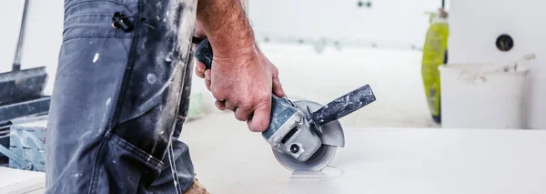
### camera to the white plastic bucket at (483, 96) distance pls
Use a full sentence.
Along the camera's viewing axis, the white plastic bucket at (483, 96) is 2.91 metres out.

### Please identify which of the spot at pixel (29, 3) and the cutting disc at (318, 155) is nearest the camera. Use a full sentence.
Of the spot at pixel (29, 3) and the cutting disc at (318, 155), the lower depth value goes to the cutting disc at (318, 155).

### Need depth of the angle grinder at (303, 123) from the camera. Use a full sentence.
Relative to the camera, the angle grinder at (303, 123) sits at a depth of 1.59 metres.

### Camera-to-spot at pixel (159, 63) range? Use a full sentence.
The spot at pixel (159, 63) is at a depth of 1.44 metres.

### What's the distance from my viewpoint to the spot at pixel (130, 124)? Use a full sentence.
The camera's distance to the spot at pixel (130, 124) comes out to 1.41 metres.

